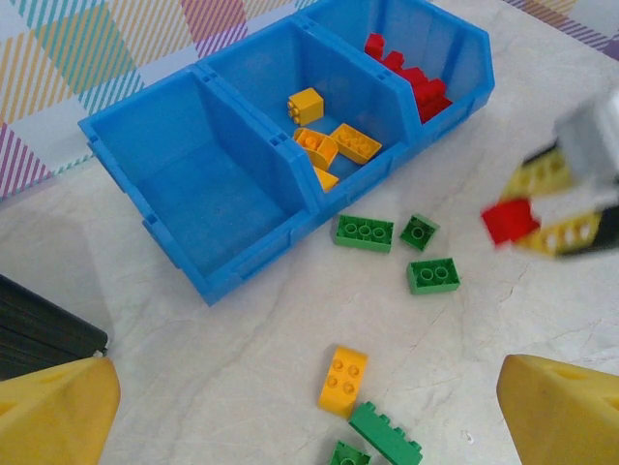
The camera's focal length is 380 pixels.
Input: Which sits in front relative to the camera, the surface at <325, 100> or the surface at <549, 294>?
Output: The surface at <549, 294>
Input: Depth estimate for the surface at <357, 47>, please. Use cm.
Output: About 59.6 centimeters
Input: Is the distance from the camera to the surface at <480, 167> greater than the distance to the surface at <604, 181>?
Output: Yes
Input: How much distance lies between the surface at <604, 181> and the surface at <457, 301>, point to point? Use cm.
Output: About 24.2 centimeters
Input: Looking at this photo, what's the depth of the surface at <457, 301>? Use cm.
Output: About 40.9 centimeters
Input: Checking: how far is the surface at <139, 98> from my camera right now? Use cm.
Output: About 43.6 centimeters
